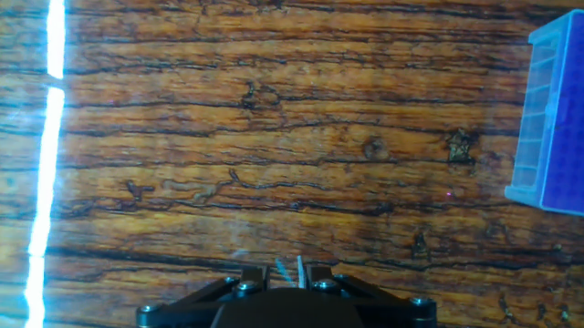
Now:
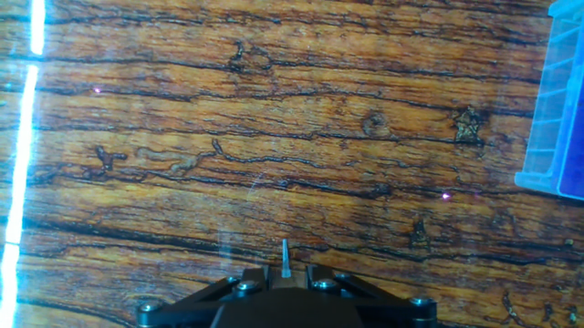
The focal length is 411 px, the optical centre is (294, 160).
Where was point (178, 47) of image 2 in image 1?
[196, 89]
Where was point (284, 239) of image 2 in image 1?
[298, 255]
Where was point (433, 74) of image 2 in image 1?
[426, 101]
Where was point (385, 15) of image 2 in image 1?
[380, 51]
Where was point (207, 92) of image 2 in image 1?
[223, 127]
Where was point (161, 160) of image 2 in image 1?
[184, 190]
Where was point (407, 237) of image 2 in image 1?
[409, 249]
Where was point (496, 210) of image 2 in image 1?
[489, 220]
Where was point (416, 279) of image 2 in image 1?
[419, 286]
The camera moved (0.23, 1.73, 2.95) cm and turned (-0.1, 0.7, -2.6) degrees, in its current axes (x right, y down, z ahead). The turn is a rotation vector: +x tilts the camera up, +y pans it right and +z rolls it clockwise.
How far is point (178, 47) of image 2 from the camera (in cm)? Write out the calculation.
Same point in image 1: (196, 89)
Lens distortion: small
Without the rotation = (196, 89) rotated by (0.1, -0.7, 2.6) degrees = (194, 84)
Disparity in y = 84 - 47 = 37 px
Pixels from centre = 84 - 160 = -76 px
Depth = (focal length · move down - pixels from centre · move ahead) / disparity = (411 · 1.73 - (-76) · 2.95) / 37 = (711.03 - (-224.2)) / 37 = 935.23 / 37 = 25.3 cm
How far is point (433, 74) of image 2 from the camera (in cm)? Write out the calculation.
Same point in image 1: (426, 101)
Lens distortion: small
Without the rotation = (426, 101) rotated by (0.1, -0.7, 2.6) degrees = (423, 106)
Disparity in y = 106 - 74 = 32 px
Pixels from centre = 106 - 160 = -54 px
Depth = (focal length · move down - pixels from centre · move ahead) / disparity = (411 · 1.73 - (-54) · 2.95) / 32 = (711.03 - (-159.3)) / 32 = 870.33 / 32 = 27.2 cm
